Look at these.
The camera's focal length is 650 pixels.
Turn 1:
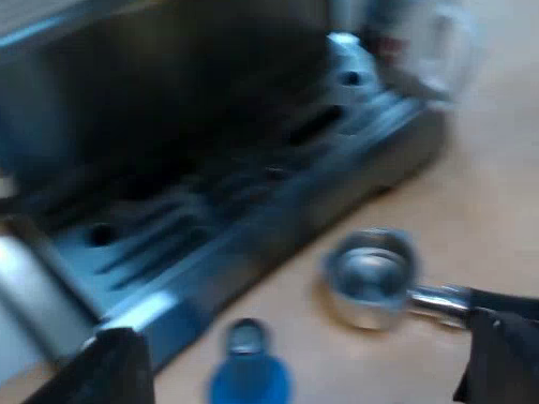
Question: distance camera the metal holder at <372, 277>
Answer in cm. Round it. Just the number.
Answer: 42

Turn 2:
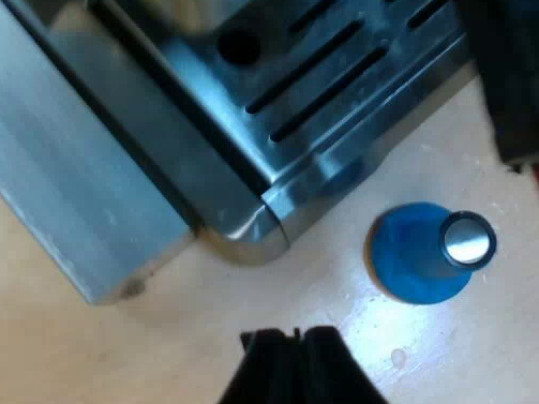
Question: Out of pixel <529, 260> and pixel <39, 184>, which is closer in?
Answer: pixel <39, 184>

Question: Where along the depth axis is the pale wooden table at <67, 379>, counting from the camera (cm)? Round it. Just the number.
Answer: 31

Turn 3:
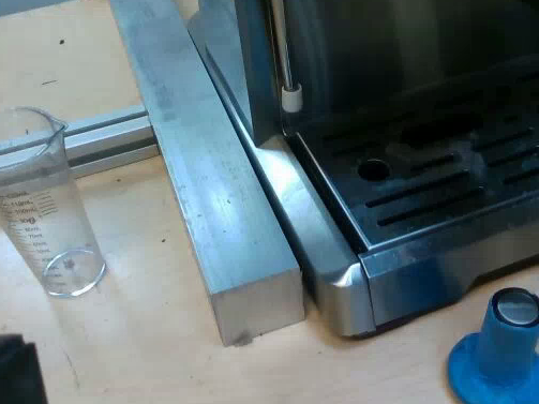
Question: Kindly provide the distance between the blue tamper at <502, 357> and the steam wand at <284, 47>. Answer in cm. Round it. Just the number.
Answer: 20

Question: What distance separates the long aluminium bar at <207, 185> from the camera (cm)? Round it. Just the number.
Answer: 41

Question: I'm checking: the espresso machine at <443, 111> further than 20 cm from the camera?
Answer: yep

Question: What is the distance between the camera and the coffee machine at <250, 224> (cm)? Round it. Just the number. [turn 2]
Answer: 27

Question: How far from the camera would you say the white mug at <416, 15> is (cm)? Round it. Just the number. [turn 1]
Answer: 51

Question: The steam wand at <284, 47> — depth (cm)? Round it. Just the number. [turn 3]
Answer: 38

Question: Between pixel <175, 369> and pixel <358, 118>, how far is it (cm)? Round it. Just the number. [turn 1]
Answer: 22

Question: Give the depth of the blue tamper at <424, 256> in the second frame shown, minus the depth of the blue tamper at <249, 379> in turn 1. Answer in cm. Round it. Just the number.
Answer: -7

